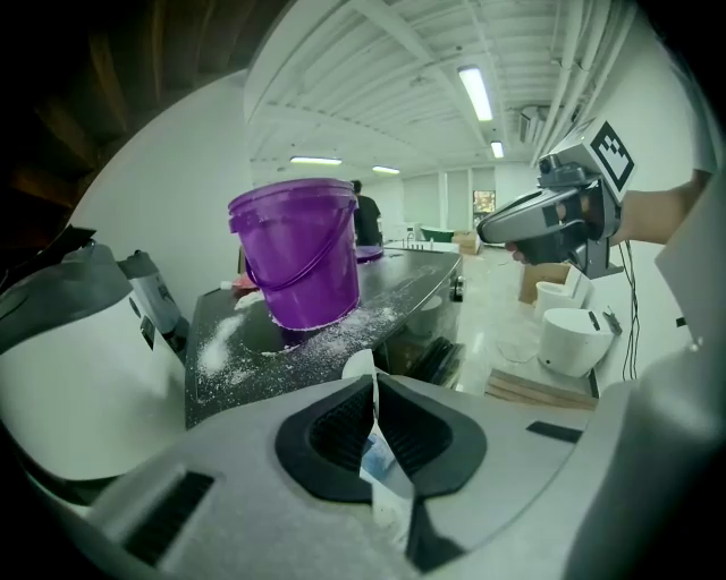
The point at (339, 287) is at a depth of 207 mm.
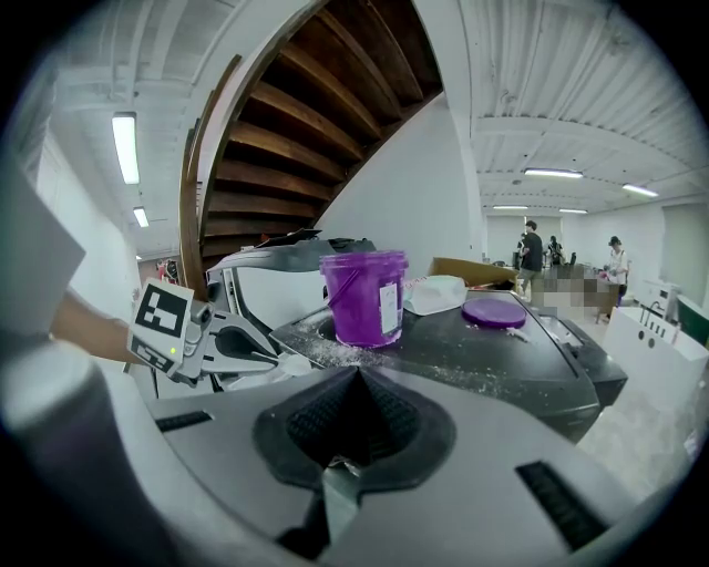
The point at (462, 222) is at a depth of 1281 mm.
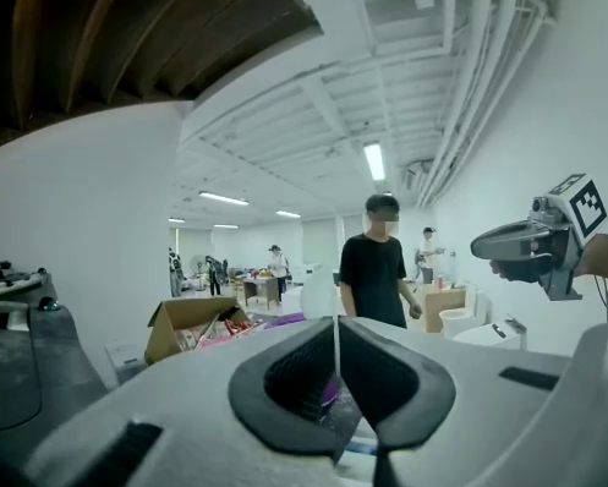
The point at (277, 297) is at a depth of 4717 mm.
